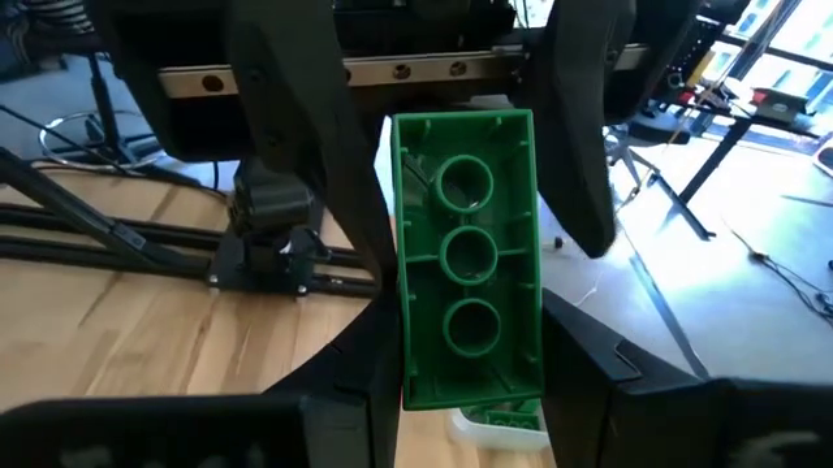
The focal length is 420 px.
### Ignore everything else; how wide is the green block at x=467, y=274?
Side to side, the width of the green block at x=467, y=274 is about 3.2 cm.

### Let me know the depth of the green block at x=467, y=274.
The range from the camera to the green block at x=467, y=274 is 9.9 cm.

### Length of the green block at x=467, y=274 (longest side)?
The longest side of the green block at x=467, y=274 is approximately 6.9 cm.

